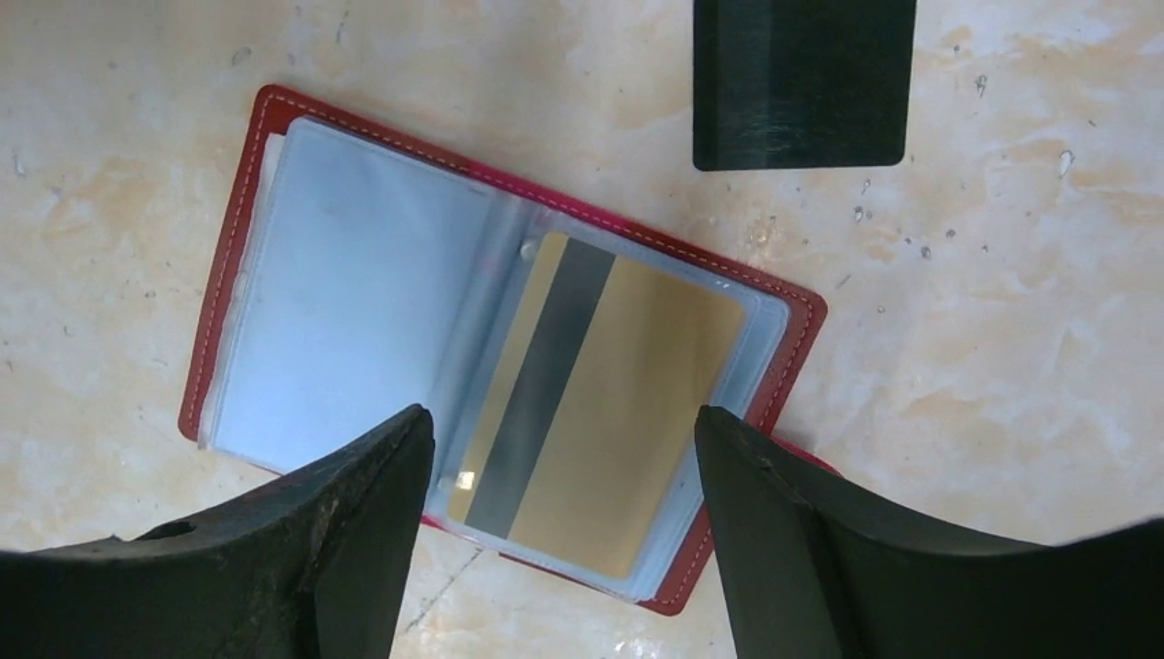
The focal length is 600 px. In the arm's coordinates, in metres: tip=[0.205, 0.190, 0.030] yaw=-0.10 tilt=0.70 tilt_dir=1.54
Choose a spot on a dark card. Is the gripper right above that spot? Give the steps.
Dark card: at (803, 83)
Spot straight below the gripper: (569, 403)
Offset right in the image ≈ 0.059 m
Offset up in the image ≈ 0.083 m
Image right, in the arm's axes = (cos(yaw), sin(yaw)) = (cos(-0.10), sin(-0.10)) = (0.995, -0.100)
Image up, in the arm's axes = (-sin(yaw), cos(yaw)) = (0.100, 0.995)
Move = offset right * image right + offset up * image up = 0.059 * (0.995, -0.100) + 0.083 * (0.100, 0.995) = (0.067, 0.077) m
New position = tip + move = (0.205, 0.190) + (0.067, 0.077) = (0.272, 0.267) m
Length of the move = sqrt(0.067^2 + 0.077^2) = 0.102 m
Lined up (within 0.02 m)? 0.102 >= 0.02, so no
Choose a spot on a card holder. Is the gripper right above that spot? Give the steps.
Card holder: at (343, 275)
Spot straight below the gripper: (569, 403)
Offset right in the image ≈ -0.060 m
Offset up in the image ≈ 0.034 m
Image right, in the arm's axes = (cos(yaw), sin(yaw)) = (cos(-0.10), sin(-0.10)) = (0.995, -0.100)
Image up, in the arm's axes = (-sin(yaw), cos(yaw)) = (0.100, 0.995)
Move = offset right * image right + offset up * image up = -0.060 * (0.995, -0.100) + 0.034 * (0.100, 0.995) = (-0.056, 0.040) m
New position = tip + move = (0.205, 0.190) + (-0.056, 0.040) = (0.149, 0.230) m
Length of the move = sqrt((-0.056)^2 + 0.040^2) = 0.069 m
Lined up (within 0.02 m)? 0.069 >= 0.02, so no
